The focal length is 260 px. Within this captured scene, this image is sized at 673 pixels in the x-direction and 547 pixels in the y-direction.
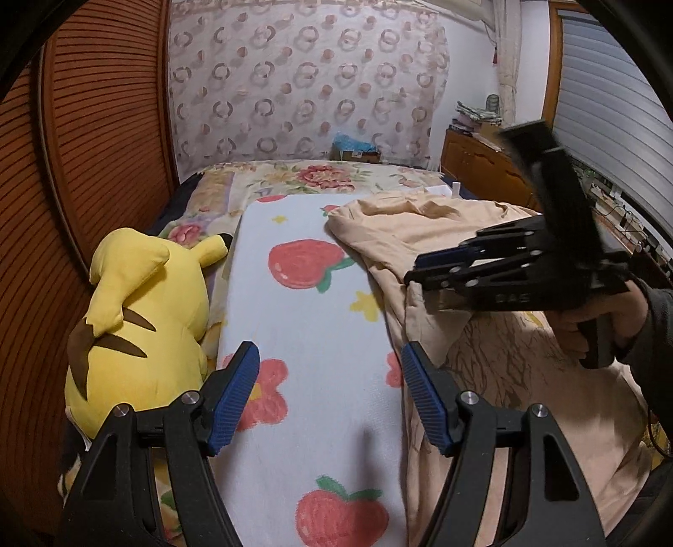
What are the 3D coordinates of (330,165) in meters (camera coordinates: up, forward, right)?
(0.614, 1.267, 0.004)

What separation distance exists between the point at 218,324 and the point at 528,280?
48.2 cm

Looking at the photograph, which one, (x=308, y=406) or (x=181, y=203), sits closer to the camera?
(x=308, y=406)

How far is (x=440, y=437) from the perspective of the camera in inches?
2.57

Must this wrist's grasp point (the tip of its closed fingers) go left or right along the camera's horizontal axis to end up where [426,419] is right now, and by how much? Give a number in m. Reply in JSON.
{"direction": "right", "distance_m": 0.035}

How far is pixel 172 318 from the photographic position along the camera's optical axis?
0.350m

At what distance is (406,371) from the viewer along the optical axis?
0.353ft

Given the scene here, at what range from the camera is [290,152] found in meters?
1.846

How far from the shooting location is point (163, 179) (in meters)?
0.878

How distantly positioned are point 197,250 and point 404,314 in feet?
1.484

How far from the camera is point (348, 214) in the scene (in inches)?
11.68

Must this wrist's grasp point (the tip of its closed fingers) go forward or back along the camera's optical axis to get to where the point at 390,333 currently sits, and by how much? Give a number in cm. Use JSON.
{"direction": "forward", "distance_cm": 5.6}

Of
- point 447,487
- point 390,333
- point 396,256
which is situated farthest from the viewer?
point 396,256

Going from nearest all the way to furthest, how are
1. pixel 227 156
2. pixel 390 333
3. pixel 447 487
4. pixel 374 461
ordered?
pixel 447 487, pixel 374 461, pixel 390 333, pixel 227 156

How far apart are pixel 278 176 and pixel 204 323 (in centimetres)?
90.3

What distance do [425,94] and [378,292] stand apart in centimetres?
220.5

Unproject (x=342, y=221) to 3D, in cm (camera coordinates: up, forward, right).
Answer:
(6.7, 28.1, 1.4)

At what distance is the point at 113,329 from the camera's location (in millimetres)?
245

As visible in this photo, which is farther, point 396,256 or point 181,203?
point 181,203

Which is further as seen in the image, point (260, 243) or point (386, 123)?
point (386, 123)

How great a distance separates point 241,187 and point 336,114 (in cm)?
121.3

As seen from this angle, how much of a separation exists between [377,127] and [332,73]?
1.924 ft

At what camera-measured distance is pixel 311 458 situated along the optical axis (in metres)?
0.118

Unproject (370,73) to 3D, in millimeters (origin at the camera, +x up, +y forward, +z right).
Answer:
(1599, 1486, 314)

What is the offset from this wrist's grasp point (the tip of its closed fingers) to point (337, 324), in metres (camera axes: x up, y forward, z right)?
(0.004, 0.061, 0.006)

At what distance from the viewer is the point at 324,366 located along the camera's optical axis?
16.4 cm

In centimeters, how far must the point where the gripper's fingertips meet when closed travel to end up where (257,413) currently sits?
5.9
